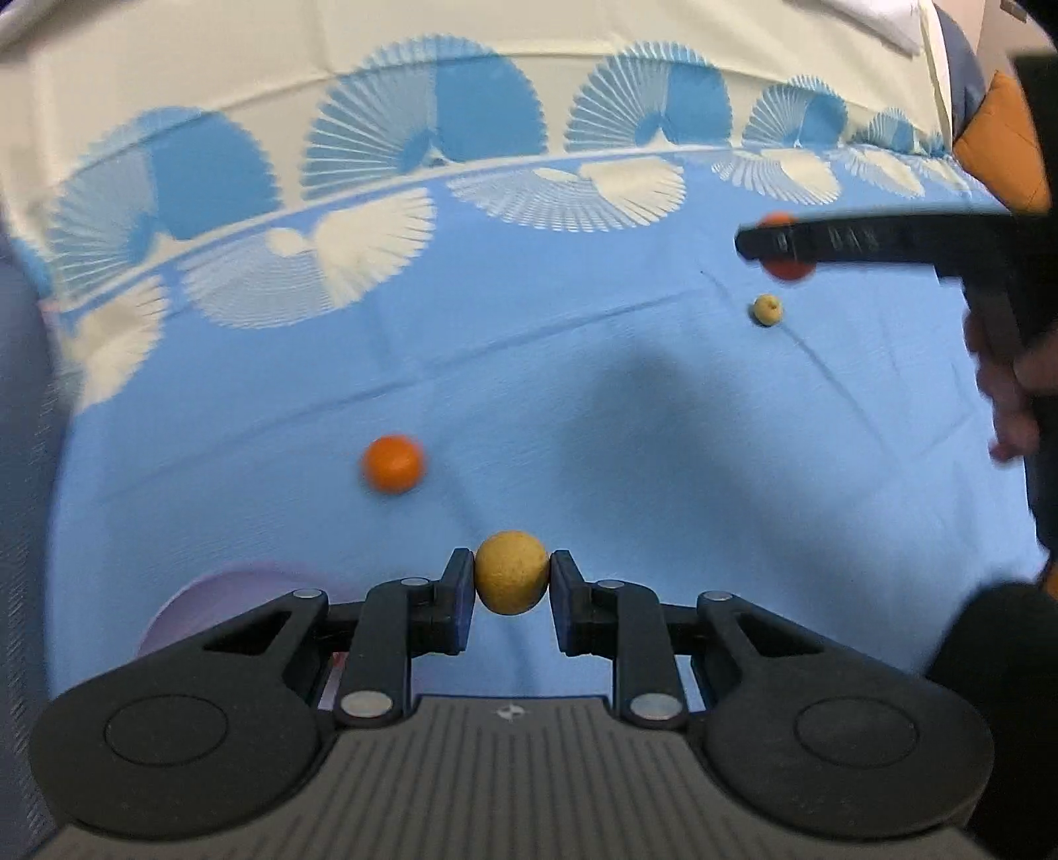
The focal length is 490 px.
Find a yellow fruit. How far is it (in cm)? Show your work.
Location: (512, 559)
Endpoints: (511, 530), (511, 614)
Size in pixels = 614 - 530 = 84 px
Real size ~ 2.4 cm
Distance from the camera = focal length * real size / size in pixels = 490 * 2.4 / 84 = 14.0 cm
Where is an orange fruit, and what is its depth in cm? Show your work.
Location: (395, 461)
Endpoints: (393, 435), (393, 493)
Size in pixels = 493 - 435 = 58 px
Real size ~ 3.6 cm
Distance from the camera = focal length * real size / size in pixels = 490 * 3.6 / 58 = 30.4 cm
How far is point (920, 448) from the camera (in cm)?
29.6
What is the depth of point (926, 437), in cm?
30.2
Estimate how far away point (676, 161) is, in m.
0.53
